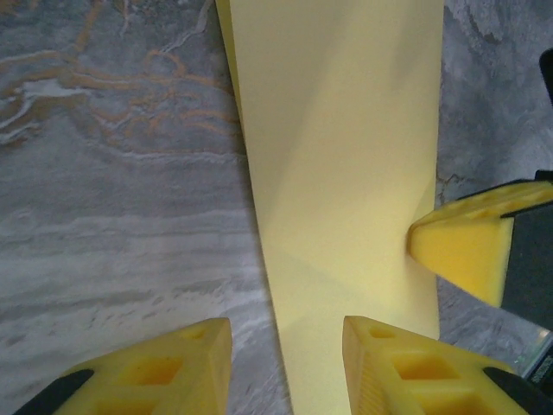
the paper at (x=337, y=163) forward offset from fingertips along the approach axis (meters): 0.046
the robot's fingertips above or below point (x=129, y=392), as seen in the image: above
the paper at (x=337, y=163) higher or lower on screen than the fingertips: higher
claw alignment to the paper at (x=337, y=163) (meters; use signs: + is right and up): (0.018, 0.034)
